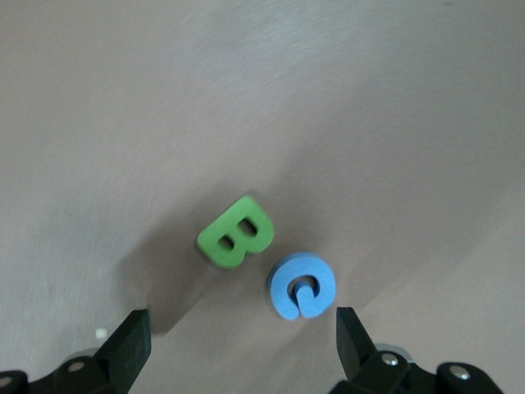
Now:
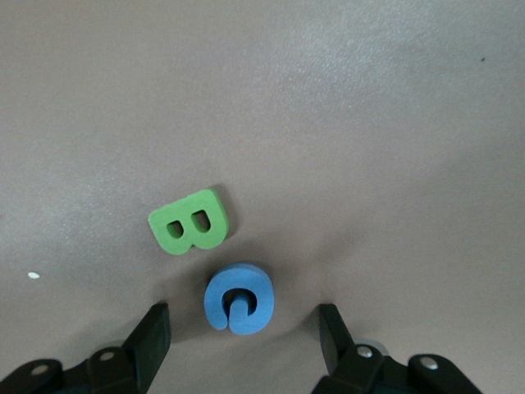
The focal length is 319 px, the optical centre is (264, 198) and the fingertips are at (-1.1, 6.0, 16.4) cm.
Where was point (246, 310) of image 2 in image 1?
[312, 294]
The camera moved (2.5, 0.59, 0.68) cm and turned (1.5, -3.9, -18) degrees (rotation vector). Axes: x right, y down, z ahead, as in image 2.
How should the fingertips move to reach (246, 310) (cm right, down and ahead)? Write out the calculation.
Same point in image 1: (312, 294)
Lens distortion: small
With the camera's turn undone = (312, 294) rotated by (-1.5, 3.9, 18) degrees = (301, 318)
Parallax in x = 301 − 246 = 55 px
Pixels from centre = 301 − 264 = 37 px
Depth = (focal length × move right − pixels from centre × move ahead) ÷ parallax = (319 × 2.5 − 37 × 0.68) ÷ 55 = (797.5 − 25.16) ÷ 55 = 772.34 ÷ 55 = 14.0 cm
Right of the camera = (x − centre x) × depth ÷ focal length = (246 − 264) × 14.0 ÷ 319 = -0.8 cm
Down from the camera = (y − centre y) × depth ÷ focal length = (310 − 198) × 14.0 ÷ 319 = 4.9 cm
From the fingertips = (right, down, depth) − fingertips = (-0.8, 4.9, 14.0) − (-1.1, 6.0, 16.4) = (0.3, -1.1, -2.4) cm
Between the fingers? maybe
